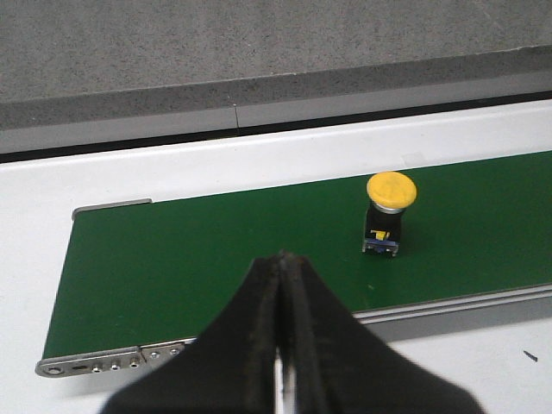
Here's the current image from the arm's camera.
[INFO] breadth of the yellow button at pixel x=392, y=189: 3.6 cm
